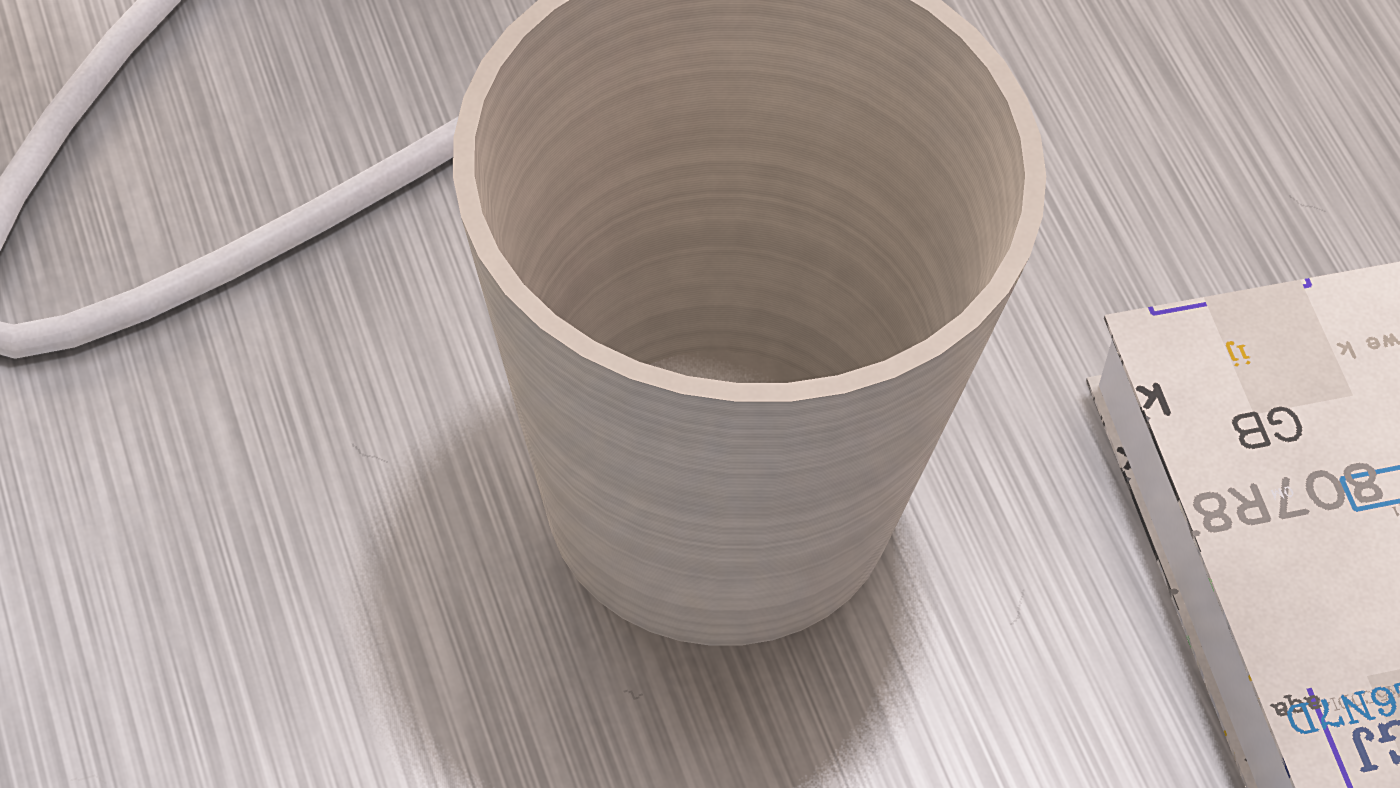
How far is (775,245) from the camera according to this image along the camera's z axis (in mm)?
445

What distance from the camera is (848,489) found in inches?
15.36

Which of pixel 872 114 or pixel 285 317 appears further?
pixel 285 317

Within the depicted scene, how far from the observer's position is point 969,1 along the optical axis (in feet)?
1.702

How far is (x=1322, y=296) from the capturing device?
458mm

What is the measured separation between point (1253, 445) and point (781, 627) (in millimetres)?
83

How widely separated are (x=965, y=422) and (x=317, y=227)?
0.392 feet

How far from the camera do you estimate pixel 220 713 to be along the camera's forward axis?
1.400 ft

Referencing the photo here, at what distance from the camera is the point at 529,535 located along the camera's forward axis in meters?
0.448

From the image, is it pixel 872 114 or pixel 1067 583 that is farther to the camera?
pixel 1067 583

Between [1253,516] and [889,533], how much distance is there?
0.059 metres

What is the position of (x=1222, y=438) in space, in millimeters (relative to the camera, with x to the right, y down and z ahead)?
(86, 7, 441)

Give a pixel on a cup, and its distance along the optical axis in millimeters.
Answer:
[740, 267], 450 millimeters

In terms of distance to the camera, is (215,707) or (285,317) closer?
(215,707)

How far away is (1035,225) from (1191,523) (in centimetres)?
7.8

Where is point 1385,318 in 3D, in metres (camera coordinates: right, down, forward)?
(0.116, -0.013, 0.456)

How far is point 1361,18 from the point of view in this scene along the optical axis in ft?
1.708

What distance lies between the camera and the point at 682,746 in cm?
42.7
